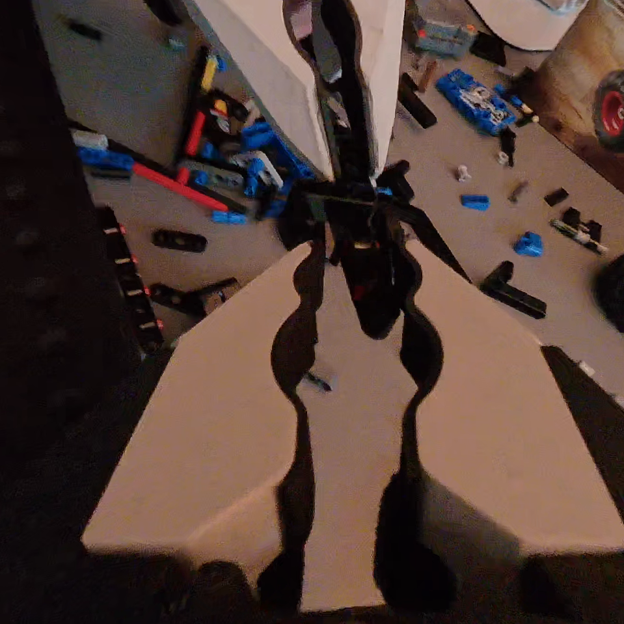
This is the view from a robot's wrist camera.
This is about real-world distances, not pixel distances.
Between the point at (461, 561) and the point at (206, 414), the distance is 43 millimeters.
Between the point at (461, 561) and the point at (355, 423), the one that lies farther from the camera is the point at (355, 423).
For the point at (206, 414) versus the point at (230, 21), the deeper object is the point at (230, 21).
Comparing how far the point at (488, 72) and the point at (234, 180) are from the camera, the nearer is the point at (234, 180).
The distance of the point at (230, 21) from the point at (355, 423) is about 161 millimeters.
